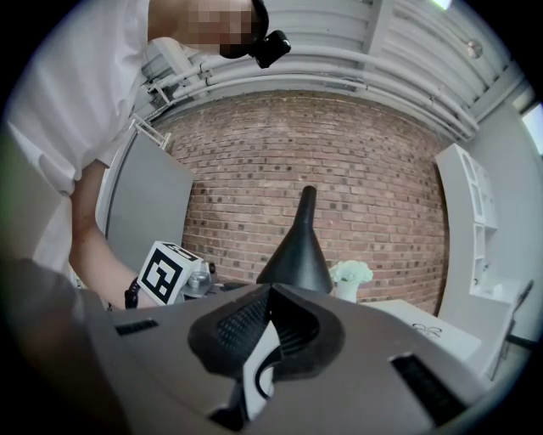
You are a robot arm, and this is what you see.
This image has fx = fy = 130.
[request] I'm checking: the spot at (303, 163) further than 500 mm from the camera? Write 1 for yes and 0 for no.
[reply] 1
[request] I'm checking: the spot at (180, 140) further than 3000 mm from the camera? Write 1 for yes and 0 for no.
[reply] 0
[request] I'm checking: the spot at (204, 118) further than 2000 mm from the camera? Write 1 for yes and 0 for no.
[reply] 0
